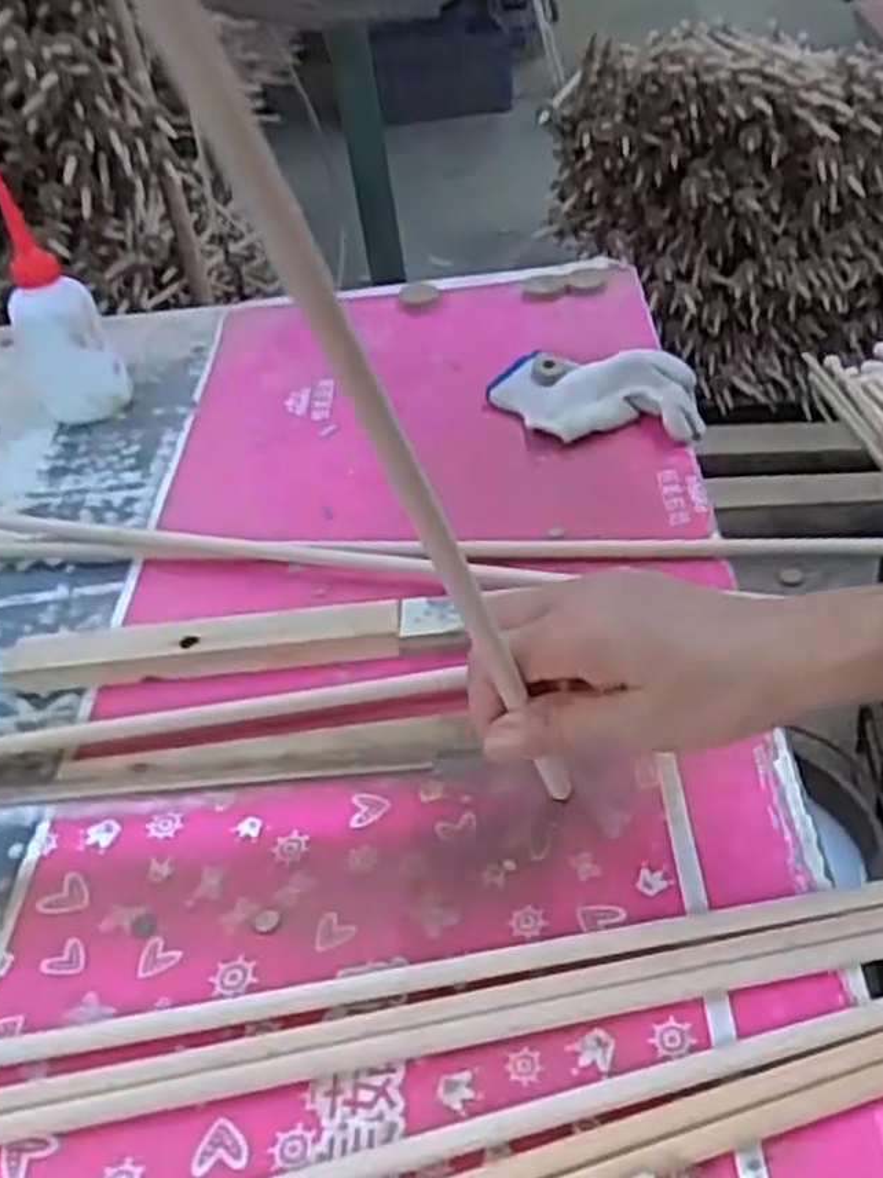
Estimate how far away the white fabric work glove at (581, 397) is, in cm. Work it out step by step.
Edges: (486, 397), (696, 397)
Physical size: about 14.9 cm
Size in pixels = 696 - 486 = 210 px
Focal length: about 1070 px
Distance = focal length * physical size / size in pixels = 1070 * 14.9 / 210 = 75.9 cm
